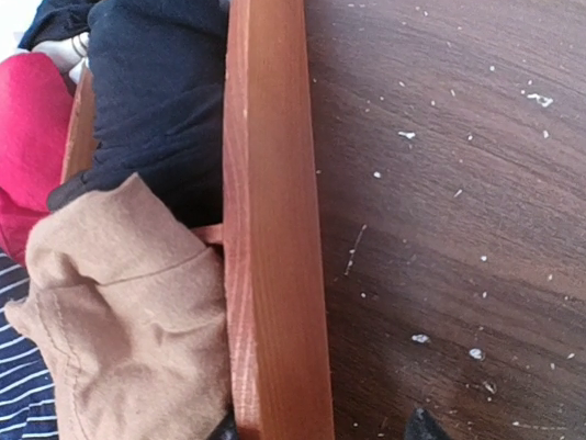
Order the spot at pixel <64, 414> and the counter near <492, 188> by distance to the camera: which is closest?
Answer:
the spot at pixel <64, 414>
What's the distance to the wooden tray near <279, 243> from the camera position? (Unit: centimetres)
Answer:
~9.7 cm
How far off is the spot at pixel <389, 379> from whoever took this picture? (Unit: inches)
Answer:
~4.4 in
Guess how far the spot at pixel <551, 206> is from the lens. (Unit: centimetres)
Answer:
~9.9 cm
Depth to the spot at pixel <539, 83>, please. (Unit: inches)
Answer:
~4.2 in
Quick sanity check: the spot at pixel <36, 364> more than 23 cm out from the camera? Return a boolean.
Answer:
false
